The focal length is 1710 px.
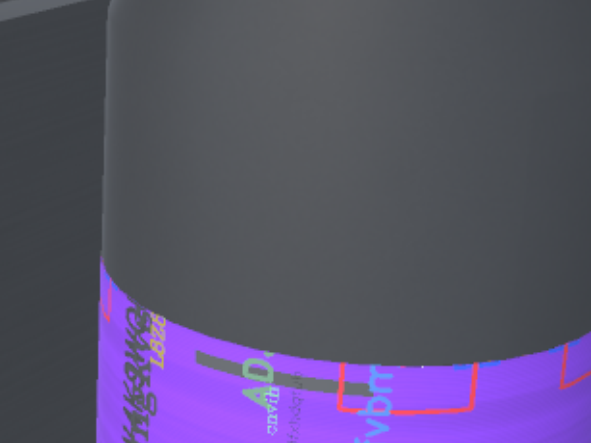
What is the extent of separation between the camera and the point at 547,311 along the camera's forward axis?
0.222 m

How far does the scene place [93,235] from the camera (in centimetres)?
33.3

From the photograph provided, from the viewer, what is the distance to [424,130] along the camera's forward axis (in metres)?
0.206

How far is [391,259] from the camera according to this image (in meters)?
0.211

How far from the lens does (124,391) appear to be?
238 millimetres

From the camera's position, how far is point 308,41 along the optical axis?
0.675 feet

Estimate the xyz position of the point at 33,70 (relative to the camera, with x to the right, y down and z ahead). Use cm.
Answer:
(-4.7, -2.7, 30.6)

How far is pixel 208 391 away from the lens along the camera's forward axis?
224 millimetres

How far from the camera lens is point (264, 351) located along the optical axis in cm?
21.8

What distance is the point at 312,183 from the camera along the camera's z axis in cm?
20.9

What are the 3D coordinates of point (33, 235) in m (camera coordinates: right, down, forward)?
(-0.049, 0.003, 0.317)
